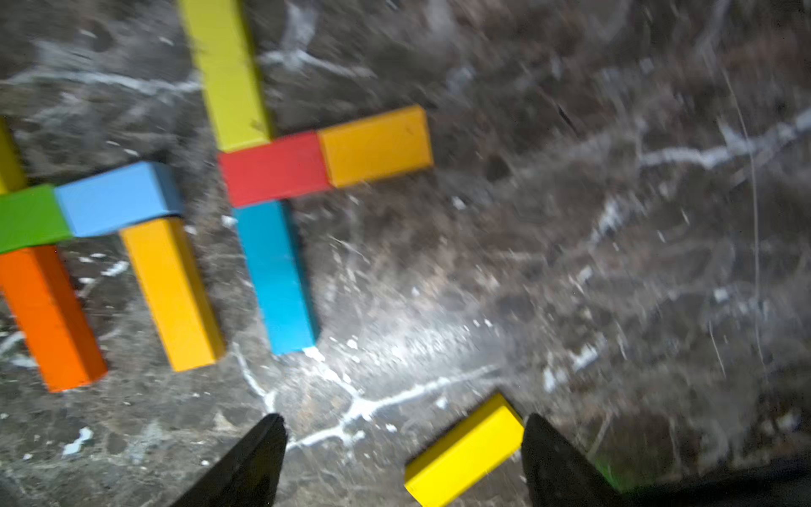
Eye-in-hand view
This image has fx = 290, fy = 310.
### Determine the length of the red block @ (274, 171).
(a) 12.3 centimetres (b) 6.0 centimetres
b

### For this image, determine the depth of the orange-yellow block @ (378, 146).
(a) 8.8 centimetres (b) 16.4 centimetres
b

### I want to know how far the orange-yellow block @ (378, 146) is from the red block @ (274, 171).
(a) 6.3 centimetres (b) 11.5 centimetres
a

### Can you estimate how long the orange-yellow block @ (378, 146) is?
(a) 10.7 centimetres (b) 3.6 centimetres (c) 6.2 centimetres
c

